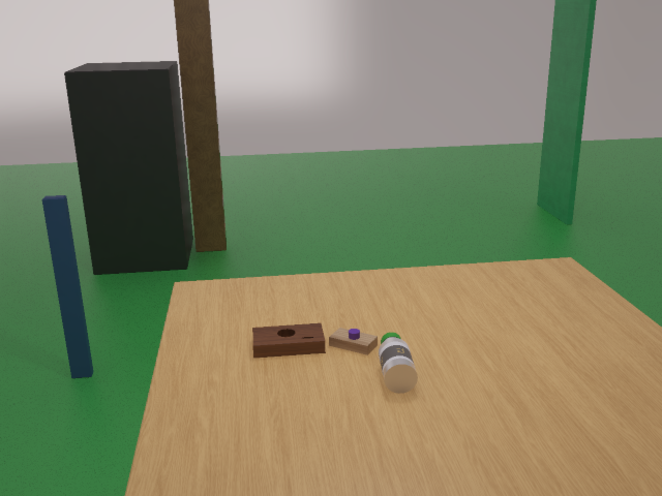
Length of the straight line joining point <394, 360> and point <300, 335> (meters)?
0.17 m
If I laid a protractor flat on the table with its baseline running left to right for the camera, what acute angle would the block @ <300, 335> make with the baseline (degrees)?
7°
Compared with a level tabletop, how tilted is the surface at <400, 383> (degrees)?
90°
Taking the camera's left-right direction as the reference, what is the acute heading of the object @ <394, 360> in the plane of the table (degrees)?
88°
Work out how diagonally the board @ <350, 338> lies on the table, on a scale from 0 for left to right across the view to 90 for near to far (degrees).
29°
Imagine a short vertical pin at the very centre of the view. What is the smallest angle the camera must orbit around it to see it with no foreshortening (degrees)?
20°
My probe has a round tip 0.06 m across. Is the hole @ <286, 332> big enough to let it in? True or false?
False
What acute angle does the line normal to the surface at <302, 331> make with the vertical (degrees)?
0°
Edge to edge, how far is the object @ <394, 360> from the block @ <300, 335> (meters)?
0.08 m
